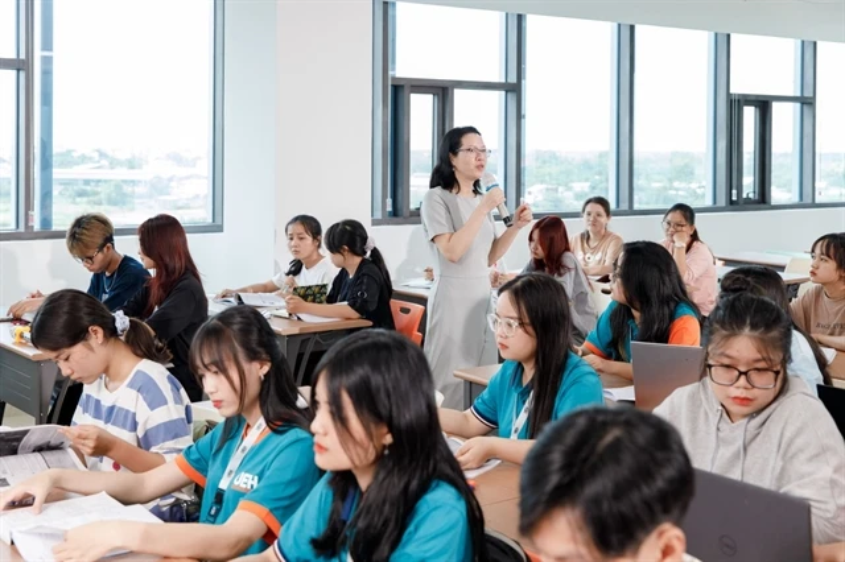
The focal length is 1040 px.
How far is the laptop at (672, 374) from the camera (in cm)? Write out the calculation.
Edges: (632, 369), (703, 369)
Physical span ≈ 20.1 cm
Apparent span = 703 - 632 = 71 px
Distance from the camera = focal length * physical span / apparent span = 1040 * 20.1 / 71 = 294.4 cm
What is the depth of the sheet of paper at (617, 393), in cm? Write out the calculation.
Edges: (603, 396), (635, 393)
Physical span ≈ 9.8 cm
Apparent span = sqrt((635 - 603)^2 + (396 - 393)^2) = 32 px
Distance from the camera = focal length * physical span / apparent span = 1040 * 9.8 / 32 = 318.5 cm
